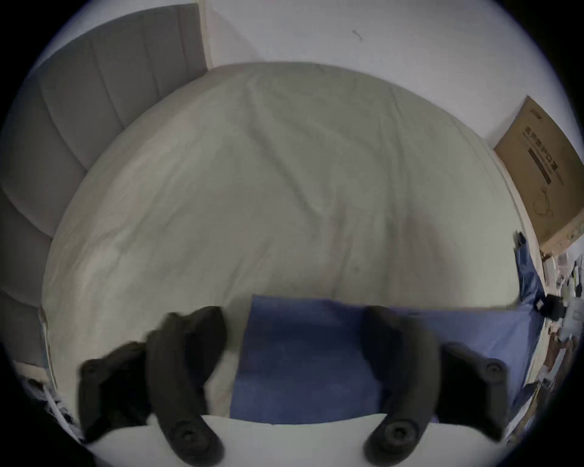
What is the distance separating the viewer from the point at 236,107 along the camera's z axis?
0.21 meters

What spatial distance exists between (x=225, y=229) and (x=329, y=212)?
0.261 ft

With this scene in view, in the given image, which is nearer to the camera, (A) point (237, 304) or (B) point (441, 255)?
(A) point (237, 304)

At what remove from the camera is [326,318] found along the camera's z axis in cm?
10.1

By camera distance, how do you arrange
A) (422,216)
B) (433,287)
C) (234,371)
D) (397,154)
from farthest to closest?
(397,154) > (422,216) > (433,287) > (234,371)

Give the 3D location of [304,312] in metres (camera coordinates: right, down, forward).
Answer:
(0.008, 0.049, 0.102)

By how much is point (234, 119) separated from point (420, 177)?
0.25 meters

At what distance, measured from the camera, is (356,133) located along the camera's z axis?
0.612 feet

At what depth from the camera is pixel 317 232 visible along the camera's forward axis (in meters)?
0.12

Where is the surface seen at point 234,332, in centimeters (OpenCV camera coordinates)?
(-3.6, 6.1, 9.3)

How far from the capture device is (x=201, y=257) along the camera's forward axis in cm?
11.1

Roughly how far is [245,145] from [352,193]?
121mm

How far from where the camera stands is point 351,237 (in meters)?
0.12

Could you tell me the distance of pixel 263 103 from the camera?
8.41 inches

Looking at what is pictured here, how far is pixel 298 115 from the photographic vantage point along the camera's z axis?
0.648 feet

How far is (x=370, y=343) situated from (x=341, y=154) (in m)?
0.17

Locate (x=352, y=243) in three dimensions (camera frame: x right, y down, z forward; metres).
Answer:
(0.044, 0.006, 0.121)

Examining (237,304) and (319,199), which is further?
(319,199)

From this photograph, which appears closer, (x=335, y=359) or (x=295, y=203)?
(x=335, y=359)

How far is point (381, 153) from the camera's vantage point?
0.17m

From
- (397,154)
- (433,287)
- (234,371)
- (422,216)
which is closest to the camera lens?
(234,371)

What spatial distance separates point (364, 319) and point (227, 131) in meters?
0.23

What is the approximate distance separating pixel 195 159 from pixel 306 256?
0.15m
